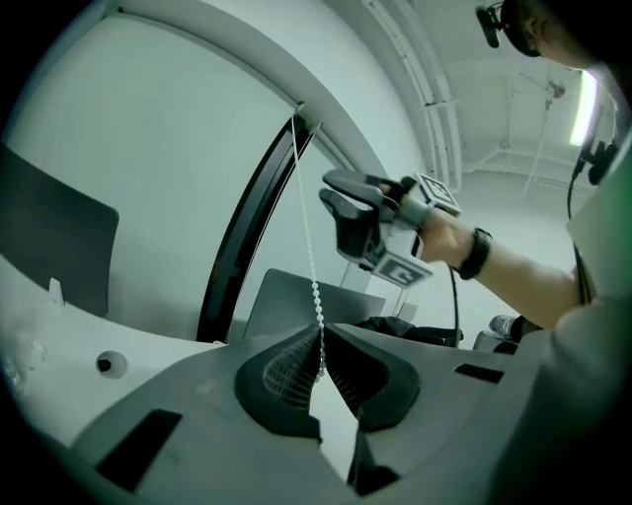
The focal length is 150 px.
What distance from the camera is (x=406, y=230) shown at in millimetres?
148

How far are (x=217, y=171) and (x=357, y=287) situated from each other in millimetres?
1012

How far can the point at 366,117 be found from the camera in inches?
25.94

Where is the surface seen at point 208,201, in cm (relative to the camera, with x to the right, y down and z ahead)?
(-38.7, -17.5, 44.2)

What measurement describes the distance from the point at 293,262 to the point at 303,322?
373 mm

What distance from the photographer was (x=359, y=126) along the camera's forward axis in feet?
2.074

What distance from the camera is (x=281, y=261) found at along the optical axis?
29.11 inches

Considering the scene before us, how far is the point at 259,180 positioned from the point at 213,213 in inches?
10.41

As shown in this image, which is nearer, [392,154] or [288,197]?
[288,197]

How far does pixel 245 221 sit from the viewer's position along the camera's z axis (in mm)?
615

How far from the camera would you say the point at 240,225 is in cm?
60.4

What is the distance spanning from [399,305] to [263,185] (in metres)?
1.957

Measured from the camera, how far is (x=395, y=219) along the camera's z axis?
158 mm

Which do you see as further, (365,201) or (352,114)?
(352,114)

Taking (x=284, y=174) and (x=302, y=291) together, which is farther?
(x=284, y=174)

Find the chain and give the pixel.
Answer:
(318, 309)

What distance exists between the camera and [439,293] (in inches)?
61.48

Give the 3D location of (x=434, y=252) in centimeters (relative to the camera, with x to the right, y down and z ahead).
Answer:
(13.4, 0.2, 14.8)
